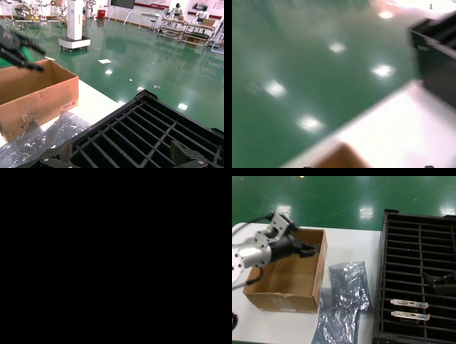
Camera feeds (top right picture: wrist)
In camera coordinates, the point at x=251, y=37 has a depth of 3.46 m.
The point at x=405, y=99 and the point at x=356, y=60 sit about 1.79 m from each other.
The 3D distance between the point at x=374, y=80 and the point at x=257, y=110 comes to 1.06 m.
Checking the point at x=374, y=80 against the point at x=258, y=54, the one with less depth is the point at x=374, y=80.
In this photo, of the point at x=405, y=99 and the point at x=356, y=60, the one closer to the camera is the point at x=405, y=99.
